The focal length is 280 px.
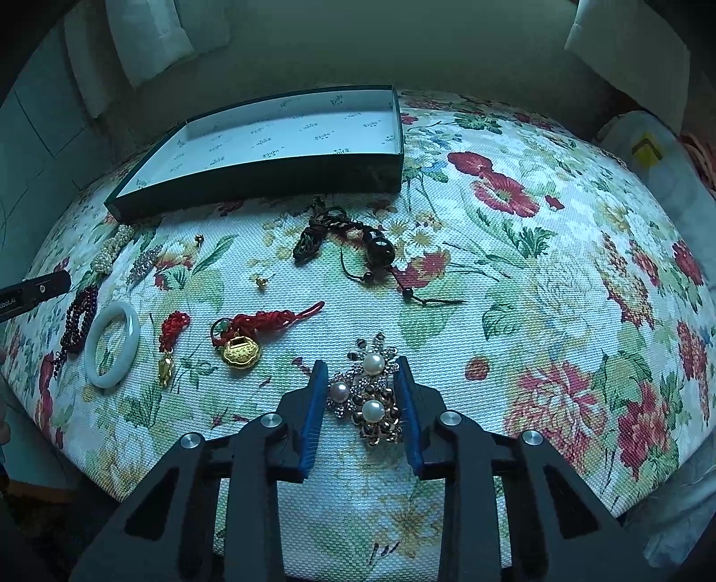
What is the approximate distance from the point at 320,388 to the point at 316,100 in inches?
14.49

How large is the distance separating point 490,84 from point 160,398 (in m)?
0.748

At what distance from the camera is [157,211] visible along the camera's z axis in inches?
8.61

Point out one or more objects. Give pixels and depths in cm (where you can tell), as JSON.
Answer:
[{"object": "white jade bangle", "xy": [112, 342]}, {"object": "rhinestone pin", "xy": [143, 264], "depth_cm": 17.2}, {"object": "dark bead", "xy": [378, 252], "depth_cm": 15.4}]

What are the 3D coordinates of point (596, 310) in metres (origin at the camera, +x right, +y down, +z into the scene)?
(0.163, 0.008, 0.138)

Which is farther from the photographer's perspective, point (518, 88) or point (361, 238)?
point (518, 88)

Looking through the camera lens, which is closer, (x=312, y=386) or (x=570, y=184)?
(x=312, y=386)

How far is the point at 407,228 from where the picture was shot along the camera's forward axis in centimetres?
18.1

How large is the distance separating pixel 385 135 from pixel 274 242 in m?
0.176

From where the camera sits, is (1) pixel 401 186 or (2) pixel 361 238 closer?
(2) pixel 361 238

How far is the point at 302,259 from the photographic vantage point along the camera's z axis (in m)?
0.168

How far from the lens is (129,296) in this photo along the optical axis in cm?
16.6

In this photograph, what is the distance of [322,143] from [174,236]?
0.567 ft

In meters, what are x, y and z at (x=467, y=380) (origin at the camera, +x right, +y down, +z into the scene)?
(0.053, 0.040, 0.125)

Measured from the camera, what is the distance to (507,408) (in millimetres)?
115

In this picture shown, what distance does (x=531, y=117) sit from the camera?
37.0cm

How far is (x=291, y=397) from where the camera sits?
0.090m

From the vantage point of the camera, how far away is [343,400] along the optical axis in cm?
11.8
